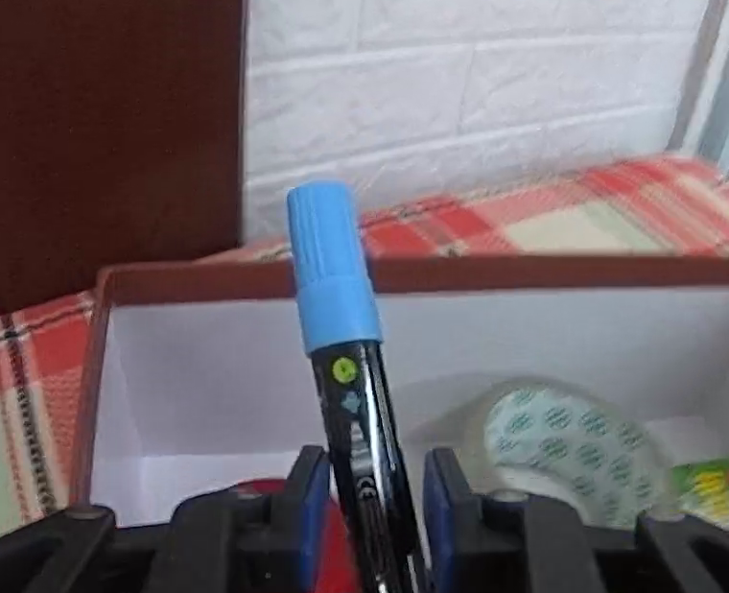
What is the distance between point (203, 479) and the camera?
27.4 cm

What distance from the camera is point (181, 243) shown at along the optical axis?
388mm

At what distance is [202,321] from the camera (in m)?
0.23

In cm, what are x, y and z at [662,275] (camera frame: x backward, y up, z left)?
(-26.5, 0.8, -11.7)

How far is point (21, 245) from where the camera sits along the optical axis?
0.33 m

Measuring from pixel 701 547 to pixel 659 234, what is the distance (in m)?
0.42

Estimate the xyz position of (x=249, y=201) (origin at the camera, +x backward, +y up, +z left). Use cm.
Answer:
(-42.8, 5.7, 6.9)

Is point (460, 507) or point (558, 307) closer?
point (460, 507)

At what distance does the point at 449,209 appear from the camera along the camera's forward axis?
1.496ft

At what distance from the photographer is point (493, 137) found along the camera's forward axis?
520 millimetres

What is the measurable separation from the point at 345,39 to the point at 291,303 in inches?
8.75

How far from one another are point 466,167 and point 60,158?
30.2cm

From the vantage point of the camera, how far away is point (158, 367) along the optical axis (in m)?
0.24

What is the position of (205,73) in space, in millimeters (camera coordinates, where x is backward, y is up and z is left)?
(-340, 111, 79)

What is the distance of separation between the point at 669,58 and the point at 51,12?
20.67 inches

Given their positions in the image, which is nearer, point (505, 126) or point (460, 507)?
point (460, 507)

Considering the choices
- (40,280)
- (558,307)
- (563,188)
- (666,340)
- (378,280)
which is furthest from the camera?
(563,188)

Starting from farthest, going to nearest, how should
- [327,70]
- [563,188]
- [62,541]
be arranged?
[563,188] → [327,70] → [62,541]

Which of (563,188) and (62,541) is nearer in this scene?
(62,541)

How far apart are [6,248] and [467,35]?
12.28 inches

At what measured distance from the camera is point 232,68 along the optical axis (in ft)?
1.14

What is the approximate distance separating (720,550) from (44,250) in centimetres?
34.0

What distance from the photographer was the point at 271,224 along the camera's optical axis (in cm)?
44.9
